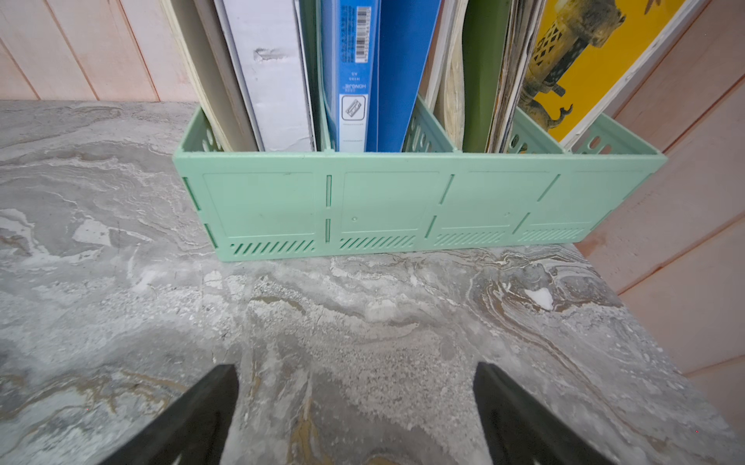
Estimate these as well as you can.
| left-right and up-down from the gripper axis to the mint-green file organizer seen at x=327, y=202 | Left 2.2 cm, up 2.6 cm |
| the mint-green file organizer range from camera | 17.2 cm |
